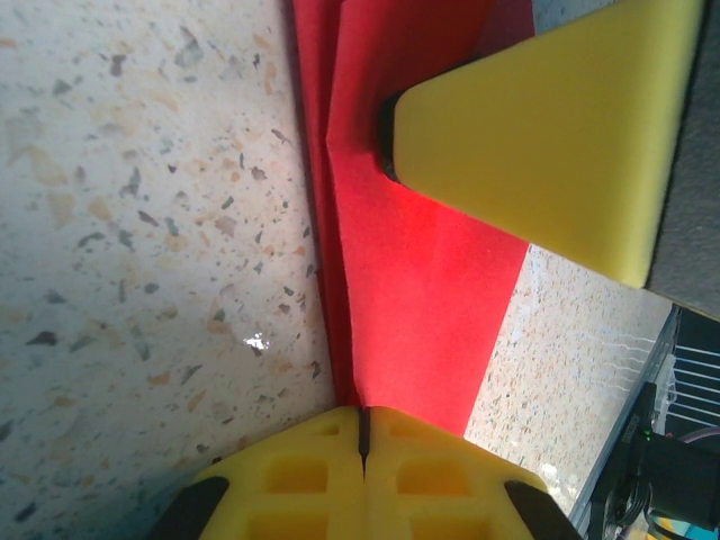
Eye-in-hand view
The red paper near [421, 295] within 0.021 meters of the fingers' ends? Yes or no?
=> No
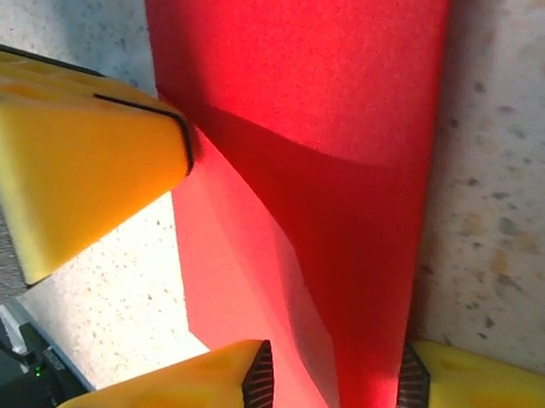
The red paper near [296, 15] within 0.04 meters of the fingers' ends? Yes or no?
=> No
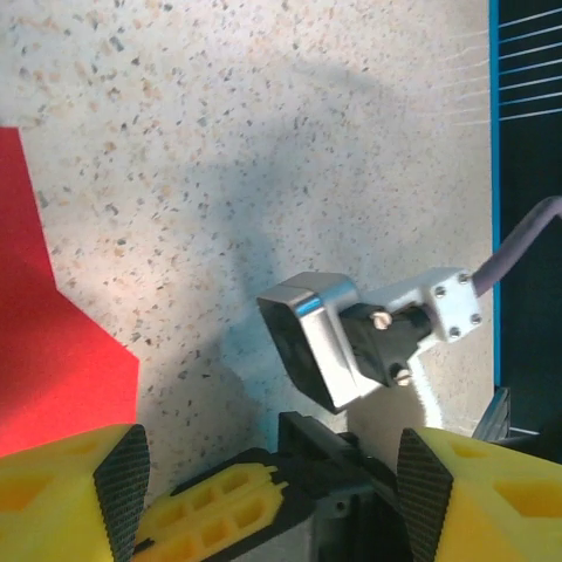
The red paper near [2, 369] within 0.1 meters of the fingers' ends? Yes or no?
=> Yes
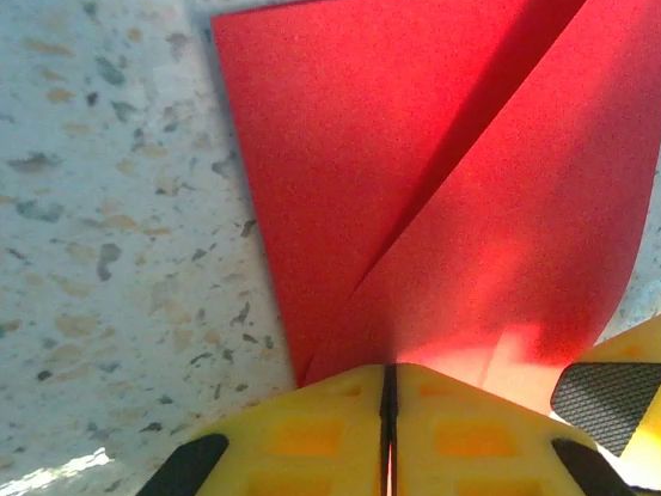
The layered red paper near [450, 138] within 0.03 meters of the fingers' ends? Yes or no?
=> No
